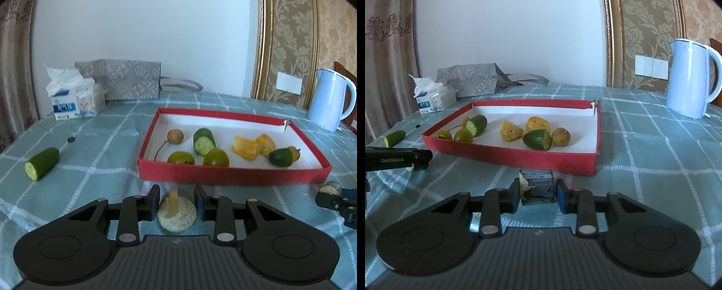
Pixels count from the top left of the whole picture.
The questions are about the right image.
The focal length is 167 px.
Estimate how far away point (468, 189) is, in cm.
19.4
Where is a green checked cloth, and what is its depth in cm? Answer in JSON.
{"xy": [666, 167], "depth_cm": 19.1}
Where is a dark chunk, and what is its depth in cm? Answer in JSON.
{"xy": [539, 178], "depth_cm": 12.9}
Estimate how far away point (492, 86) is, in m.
0.562
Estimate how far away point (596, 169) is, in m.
0.208
